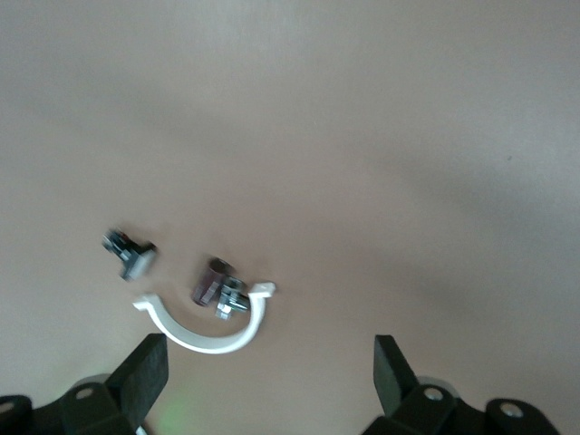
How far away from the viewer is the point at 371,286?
43.7 cm

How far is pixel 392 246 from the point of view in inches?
16.28

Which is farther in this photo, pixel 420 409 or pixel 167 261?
pixel 167 261

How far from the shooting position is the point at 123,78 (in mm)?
394

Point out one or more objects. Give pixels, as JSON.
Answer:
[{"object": "white half-ring clamp", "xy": [212, 345]}]

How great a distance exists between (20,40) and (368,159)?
416mm

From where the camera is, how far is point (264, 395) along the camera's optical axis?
1.739 ft

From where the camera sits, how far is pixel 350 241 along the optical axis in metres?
0.420

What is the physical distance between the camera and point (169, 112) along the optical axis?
0.400 metres

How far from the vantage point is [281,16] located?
0.347 meters

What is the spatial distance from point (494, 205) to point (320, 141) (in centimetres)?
20.1

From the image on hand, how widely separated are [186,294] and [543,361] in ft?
1.542

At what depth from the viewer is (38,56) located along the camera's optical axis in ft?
1.317

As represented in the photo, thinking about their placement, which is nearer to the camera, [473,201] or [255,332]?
[473,201]

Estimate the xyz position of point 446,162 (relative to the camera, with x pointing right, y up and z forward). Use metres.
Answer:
(0.162, 0.062, 0.370)

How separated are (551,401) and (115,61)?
67.9cm

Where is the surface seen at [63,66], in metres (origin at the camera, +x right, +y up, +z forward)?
(-0.264, 0.178, 0.401)

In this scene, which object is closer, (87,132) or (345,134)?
(345,134)
